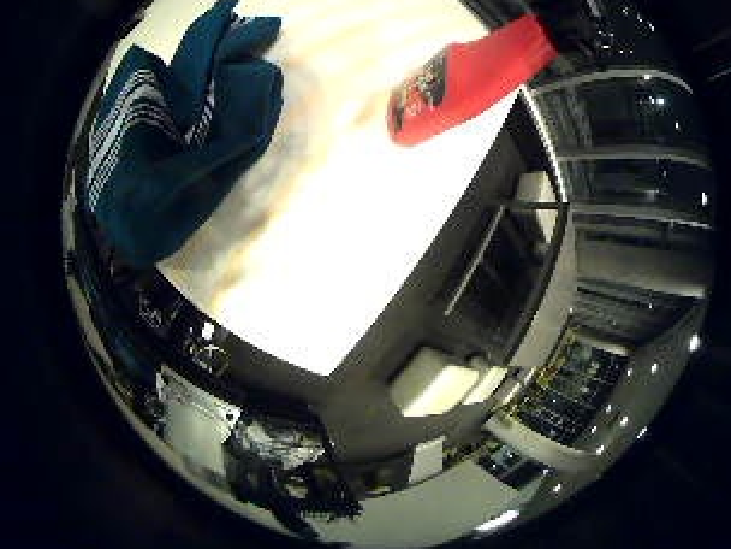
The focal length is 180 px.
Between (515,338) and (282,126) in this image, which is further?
(515,338)

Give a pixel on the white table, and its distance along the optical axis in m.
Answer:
(366, 198), 0.220 m

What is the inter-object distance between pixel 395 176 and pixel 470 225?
1169mm

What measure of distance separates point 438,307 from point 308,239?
123.4 cm

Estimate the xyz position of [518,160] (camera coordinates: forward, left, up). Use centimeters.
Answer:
(115.2, -152.3, 103.9)

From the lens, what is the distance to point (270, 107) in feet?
0.39

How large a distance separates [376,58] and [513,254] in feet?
6.45

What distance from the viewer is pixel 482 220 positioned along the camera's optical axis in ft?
3.81

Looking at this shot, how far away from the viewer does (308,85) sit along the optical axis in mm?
141

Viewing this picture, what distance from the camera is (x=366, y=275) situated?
256 mm

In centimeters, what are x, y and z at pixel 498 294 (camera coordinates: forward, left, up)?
(151.5, -127.1, -27.4)

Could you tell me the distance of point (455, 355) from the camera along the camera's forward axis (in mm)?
1560

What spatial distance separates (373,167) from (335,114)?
0.285 ft

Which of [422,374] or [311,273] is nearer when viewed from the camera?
[311,273]

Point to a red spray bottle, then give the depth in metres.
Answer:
(462, 85), 0.076 metres

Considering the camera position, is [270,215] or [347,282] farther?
[347,282]

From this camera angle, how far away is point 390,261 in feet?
0.86

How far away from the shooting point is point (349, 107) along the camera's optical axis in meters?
0.17

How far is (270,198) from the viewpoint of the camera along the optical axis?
0.18m
